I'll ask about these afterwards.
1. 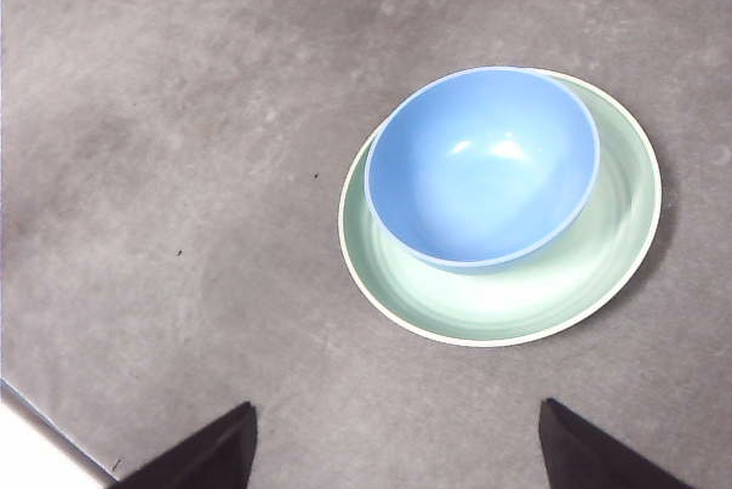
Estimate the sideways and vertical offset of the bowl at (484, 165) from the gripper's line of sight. 0.061 m right, 0.012 m up.
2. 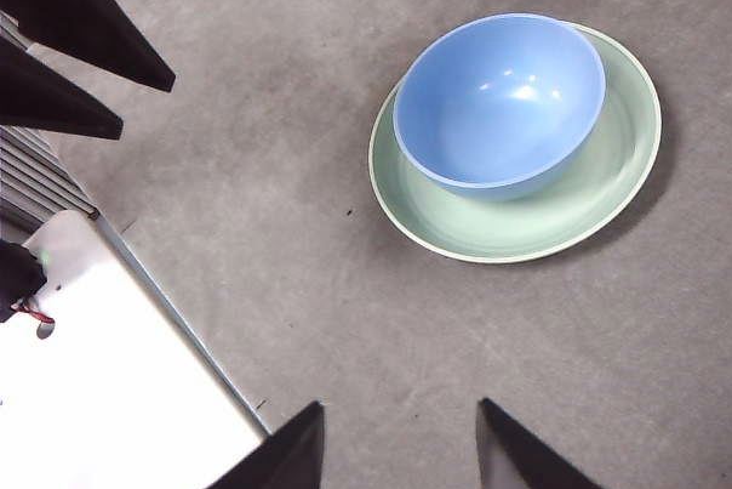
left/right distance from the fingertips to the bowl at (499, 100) 0.075 m right.
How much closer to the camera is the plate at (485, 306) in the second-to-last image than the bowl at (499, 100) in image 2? 0.064 m.
